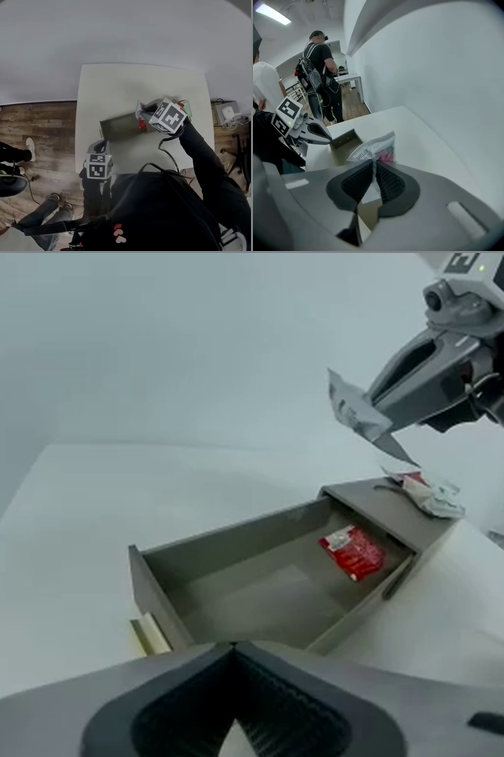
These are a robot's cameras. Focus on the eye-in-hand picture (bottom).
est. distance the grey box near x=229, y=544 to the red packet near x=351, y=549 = 13.4 centimetres
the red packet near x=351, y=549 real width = 6.0 centimetres
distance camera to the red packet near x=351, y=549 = 26.1 centimetres
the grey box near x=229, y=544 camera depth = 21.5 centimetres
